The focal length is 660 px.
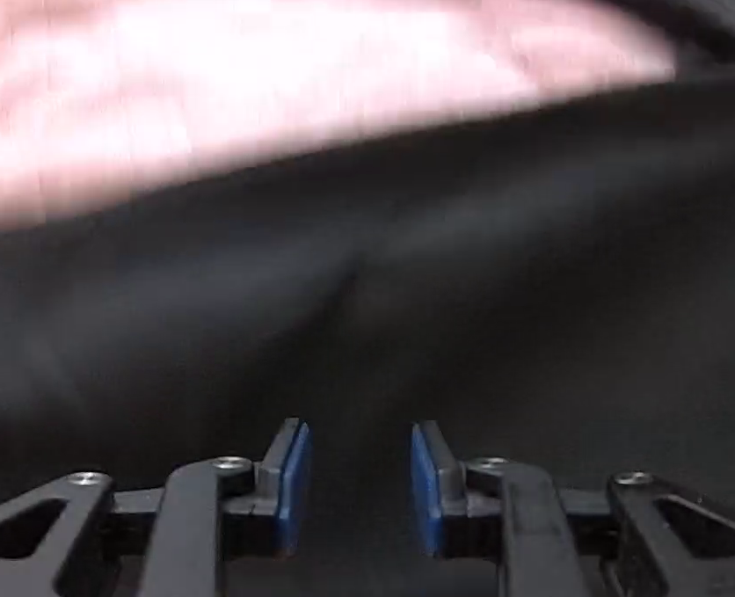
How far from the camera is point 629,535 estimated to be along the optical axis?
8.1 cm

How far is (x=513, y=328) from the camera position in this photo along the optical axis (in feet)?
0.72

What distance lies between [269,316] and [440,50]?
190 millimetres

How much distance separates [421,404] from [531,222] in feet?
0.27

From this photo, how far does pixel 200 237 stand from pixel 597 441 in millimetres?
154

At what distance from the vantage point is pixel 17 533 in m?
0.08

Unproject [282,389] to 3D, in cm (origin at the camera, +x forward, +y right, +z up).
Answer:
(20.3, -2.6, -2.8)

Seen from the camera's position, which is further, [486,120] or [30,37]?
[30,37]

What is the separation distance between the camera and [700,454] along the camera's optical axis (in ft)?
0.64

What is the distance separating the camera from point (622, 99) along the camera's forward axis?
10.85 inches

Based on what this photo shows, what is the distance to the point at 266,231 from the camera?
0.770 ft

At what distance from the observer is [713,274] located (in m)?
0.23

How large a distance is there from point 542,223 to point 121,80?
0.723 feet

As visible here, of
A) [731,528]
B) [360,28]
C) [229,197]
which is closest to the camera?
[731,528]

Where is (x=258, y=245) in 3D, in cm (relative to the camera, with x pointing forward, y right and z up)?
(23.1, -3.9, 1.9)

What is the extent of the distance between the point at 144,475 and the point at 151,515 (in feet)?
0.34

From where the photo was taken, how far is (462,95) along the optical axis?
302 millimetres

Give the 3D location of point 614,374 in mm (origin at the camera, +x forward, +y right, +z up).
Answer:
(212, 84, -26)

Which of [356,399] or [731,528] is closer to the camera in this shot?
[731,528]

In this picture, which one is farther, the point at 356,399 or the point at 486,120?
the point at 486,120

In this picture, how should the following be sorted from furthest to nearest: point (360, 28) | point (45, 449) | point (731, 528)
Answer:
1. point (360, 28)
2. point (45, 449)
3. point (731, 528)

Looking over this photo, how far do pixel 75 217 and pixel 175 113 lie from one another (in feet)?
0.26

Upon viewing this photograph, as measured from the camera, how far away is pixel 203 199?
0.24 metres
